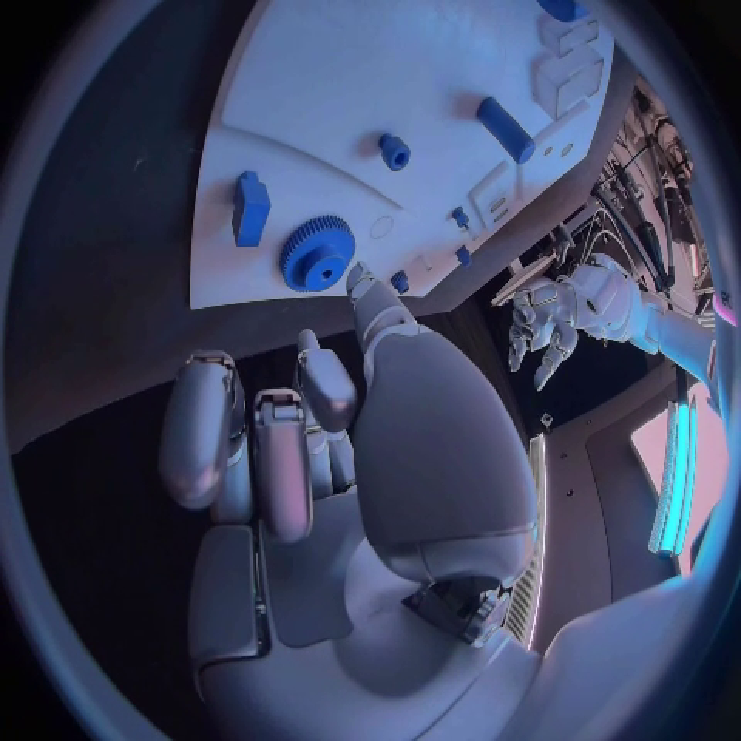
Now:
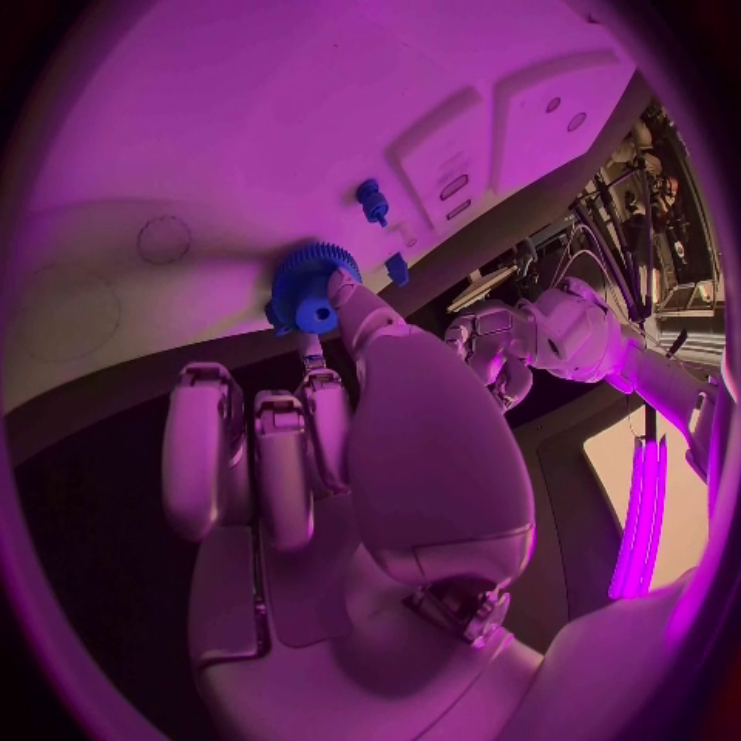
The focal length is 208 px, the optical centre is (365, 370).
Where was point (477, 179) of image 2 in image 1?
[510, 197]
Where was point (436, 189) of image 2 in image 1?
[488, 207]
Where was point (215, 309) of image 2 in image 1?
[373, 272]
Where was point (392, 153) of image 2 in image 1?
[470, 195]
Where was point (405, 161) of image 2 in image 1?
[476, 197]
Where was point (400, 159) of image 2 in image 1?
[474, 197]
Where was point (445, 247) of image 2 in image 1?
[492, 240]
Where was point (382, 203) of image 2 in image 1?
[466, 218]
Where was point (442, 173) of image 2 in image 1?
[492, 200]
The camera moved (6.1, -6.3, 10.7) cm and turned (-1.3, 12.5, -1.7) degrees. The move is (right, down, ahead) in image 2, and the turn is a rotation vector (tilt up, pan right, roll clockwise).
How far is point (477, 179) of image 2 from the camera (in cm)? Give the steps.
Same point in image 1: (510, 197)
Lens distortion: too large to triangulate
Estimated depth ≈ 11.6 cm
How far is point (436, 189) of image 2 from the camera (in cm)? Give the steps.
Same point in image 1: (488, 207)
Lens distortion: too large to triangulate
Estimated depth ≈ 11.0 cm
